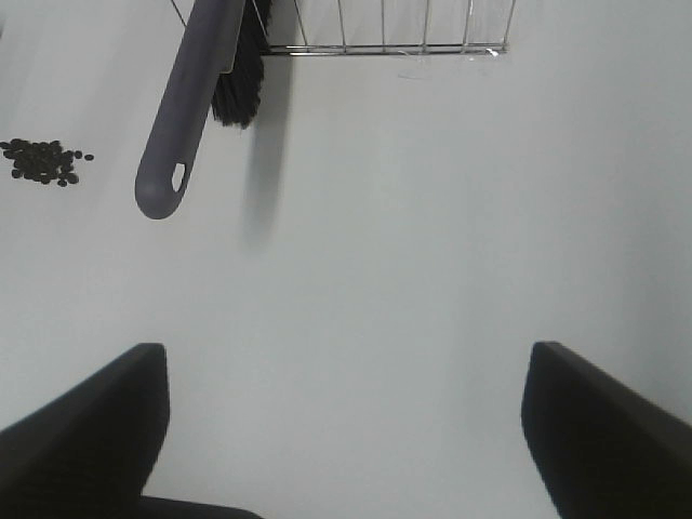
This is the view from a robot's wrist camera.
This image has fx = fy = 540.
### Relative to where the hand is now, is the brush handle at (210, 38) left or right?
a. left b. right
a. left

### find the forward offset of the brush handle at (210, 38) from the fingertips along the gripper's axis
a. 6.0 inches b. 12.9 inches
b. 12.9 inches

